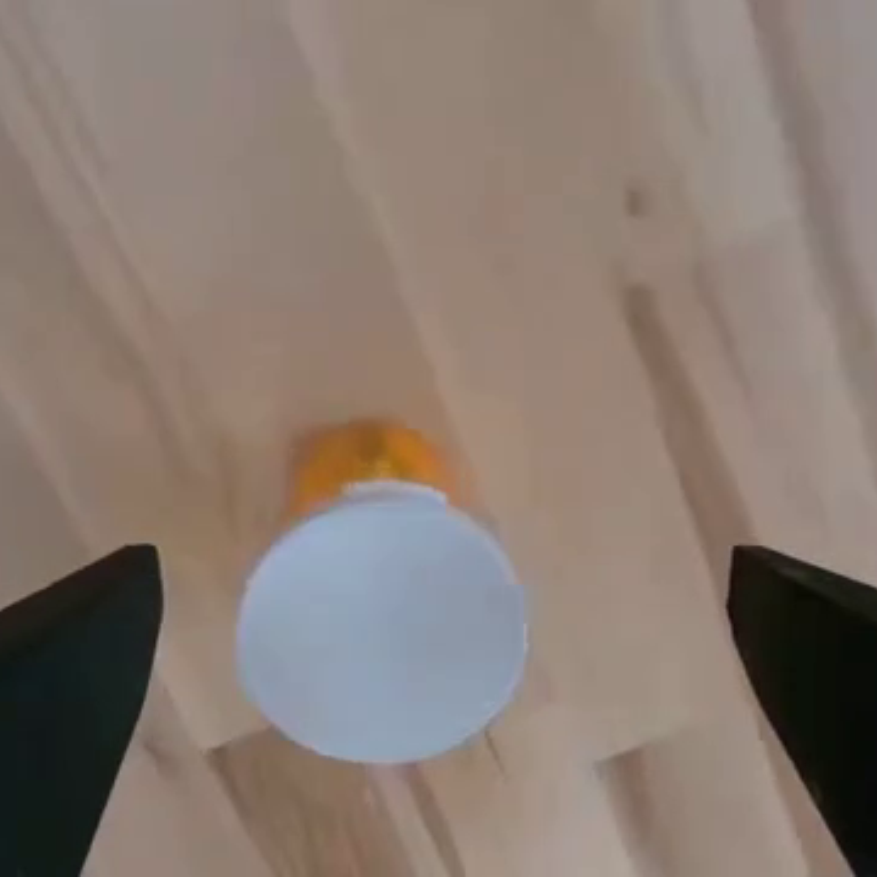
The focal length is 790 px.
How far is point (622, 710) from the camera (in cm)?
19.9
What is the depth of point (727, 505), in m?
0.186
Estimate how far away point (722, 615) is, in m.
0.193
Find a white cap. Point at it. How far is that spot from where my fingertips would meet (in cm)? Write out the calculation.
Where the fingertips would meet: pixel (458, 574), depth: about 10.9 cm
White cap: pixel (381, 619), depth: about 11.9 cm
Forward = object depth - fingertip depth = 11.9 - 10.9 = 1.0 cm
Right of the fingertips: about -1.1 cm
Down from the fingertips: about 0.9 cm
Straight-line distance = sqrt(forward^2 + right^2 + down^2) = sqrt(1.0^2 + (-1.1)^2 + 0.9^2) = 1.7 cm
